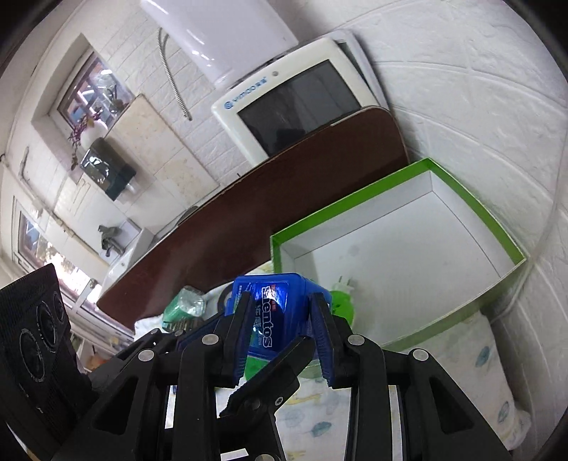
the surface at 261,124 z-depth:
11in
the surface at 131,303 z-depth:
18in
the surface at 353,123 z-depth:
9in
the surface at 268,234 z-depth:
14in
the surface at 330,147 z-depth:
10in
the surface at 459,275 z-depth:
8in
